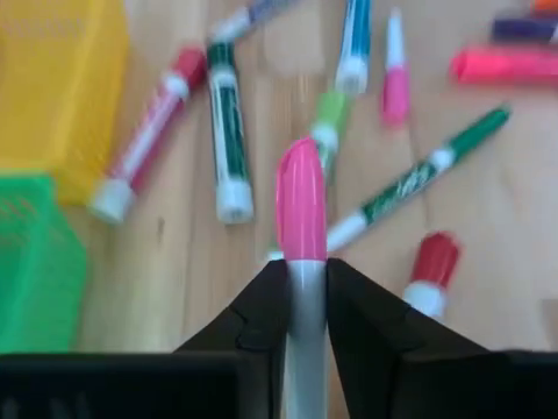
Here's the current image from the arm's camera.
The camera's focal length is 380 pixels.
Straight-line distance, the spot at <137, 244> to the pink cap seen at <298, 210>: 124 mm.
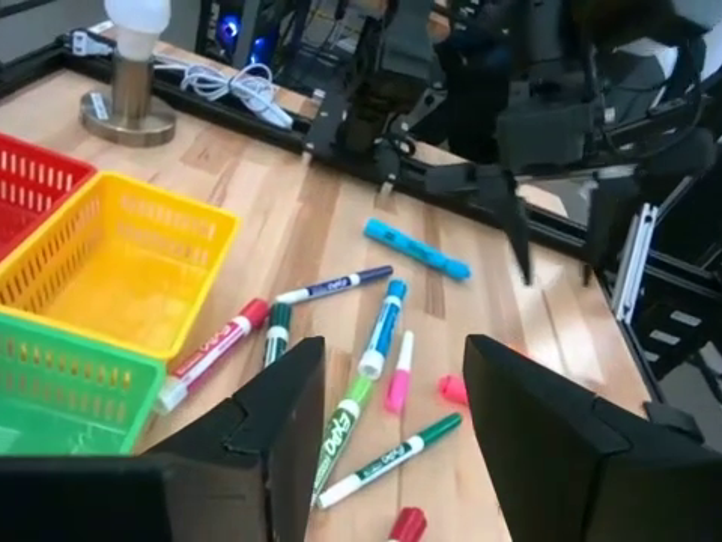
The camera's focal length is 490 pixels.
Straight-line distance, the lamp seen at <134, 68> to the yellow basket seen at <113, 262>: 229 mm.
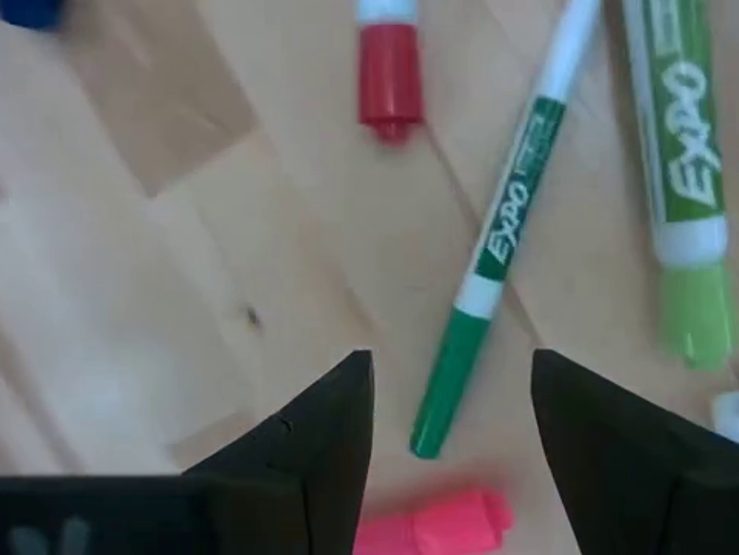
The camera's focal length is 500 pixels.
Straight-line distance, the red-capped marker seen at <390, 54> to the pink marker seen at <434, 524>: 132 mm.
